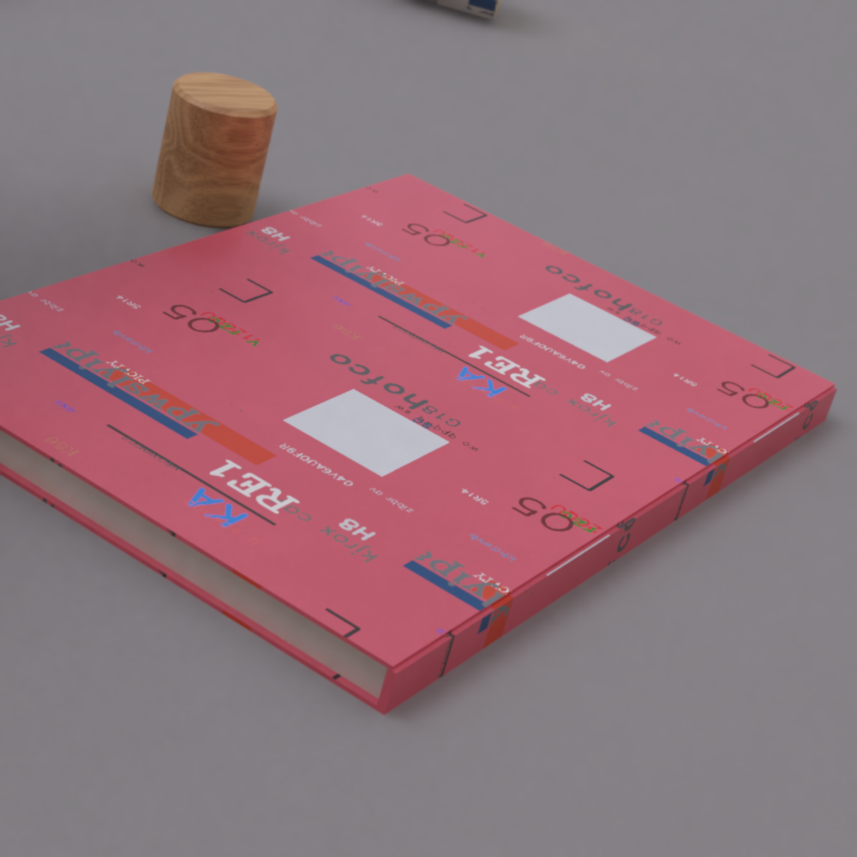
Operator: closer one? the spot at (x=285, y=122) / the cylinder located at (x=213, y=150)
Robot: The closer one is the cylinder located at (x=213, y=150).
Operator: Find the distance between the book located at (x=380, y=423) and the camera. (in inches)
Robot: That's 18.2 in.
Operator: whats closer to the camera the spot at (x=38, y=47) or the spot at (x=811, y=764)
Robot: The spot at (x=811, y=764) is closer to the camera.
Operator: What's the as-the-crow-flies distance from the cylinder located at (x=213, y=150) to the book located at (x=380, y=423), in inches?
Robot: Straight line: 4.7 in.
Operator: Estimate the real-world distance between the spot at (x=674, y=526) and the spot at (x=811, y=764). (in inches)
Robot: Somewhere around 3.3 in.
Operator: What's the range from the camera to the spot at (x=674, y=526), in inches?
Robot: 18.7 in from the camera.
